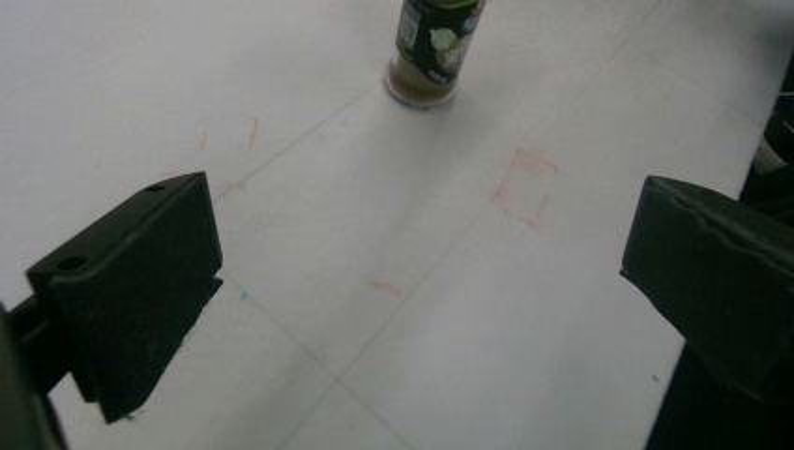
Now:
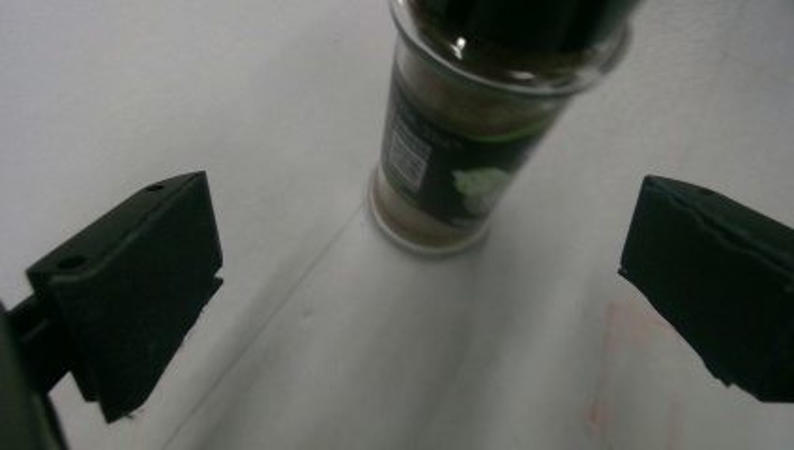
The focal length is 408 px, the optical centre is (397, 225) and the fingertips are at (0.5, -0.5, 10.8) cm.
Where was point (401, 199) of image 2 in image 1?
[404, 60]
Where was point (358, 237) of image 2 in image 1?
[374, 96]
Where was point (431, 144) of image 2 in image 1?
[420, 12]
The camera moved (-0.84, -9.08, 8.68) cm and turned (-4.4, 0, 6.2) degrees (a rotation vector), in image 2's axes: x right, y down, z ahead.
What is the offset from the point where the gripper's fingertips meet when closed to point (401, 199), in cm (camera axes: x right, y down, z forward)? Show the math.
Same point in image 1: (404, 60)
Lens distortion: small
With the camera's turn undone = (404, 60) rotated by (4.4, 0, -6.2) degrees = (384, 23)
Parallax in y = 23 - 199 = -176 px
Pixels from centre = 23 - 225 = -202 px
Depth = (focal length * move down - pixels from centre * move ahead) / parallax = (408 * (-9.08) - (-202) * 8.68) / (-176) = (-3704.64 - (-1753.36)) / (-176) = -1951.28 / (-176) = 11.1 cm
Right of the camera = (x - centre x) * depth / focal length = (401 - 397) * 11.1 / 408 = 0.1 cm
Down from the camera = (y - centre y) * depth / focal length = (199 - 225) * 11.1 / 408 = -0.7 cm
Offset = (right, down, depth) - fingertips = (0.1, -0.7, 11.1) - (0.5, -0.5, 10.8) = (-0.4, -0.2, 0.3) cm
Would closing now pinch that exact spot? yes
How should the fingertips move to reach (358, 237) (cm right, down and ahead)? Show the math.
Same point in image 1: (374, 96)
Lens distortion: small
With the camera's turn undone = (374, 96) rotated by (4.4, 0, -6.2) degrees = (357, 64)
Parallax in y = 64 - 237 = -173 px
Pixels from centre = 64 - 225 = -161 px
Depth = (focal length * move down - pixels from centre * move ahead) / parallax = (408 * (-9.08) - (-161) * 8.68) / (-173) = (-3704.64 - (-1397.48)) / (-173) = -2307.16 / (-173) = 13.3 cm
Right of the camera = (x - centre x) * depth / focal length = (358 - 397) * 13.3 / 408 = -1.3 cm
Down from the camera = (y - centre y) * depth / focal length = (237 - 225) * 13.3 / 408 = 0.4 cm
Offset = (right, down, depth) - fingertips = (-1.3, 0.4, 13.3) - (0.5, -0.5, 10.8) = (-1.8, 0.9, 2.5) cm
Would closing now pinch that exact spot? no
